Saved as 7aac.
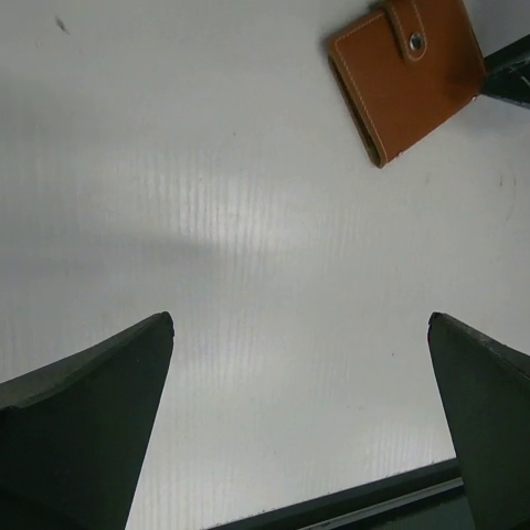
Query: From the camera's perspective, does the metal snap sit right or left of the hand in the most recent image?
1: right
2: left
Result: 1
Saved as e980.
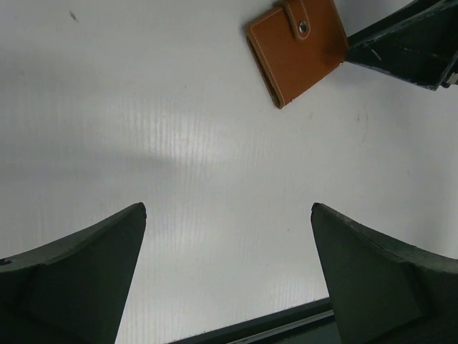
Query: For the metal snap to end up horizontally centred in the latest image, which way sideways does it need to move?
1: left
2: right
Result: 1
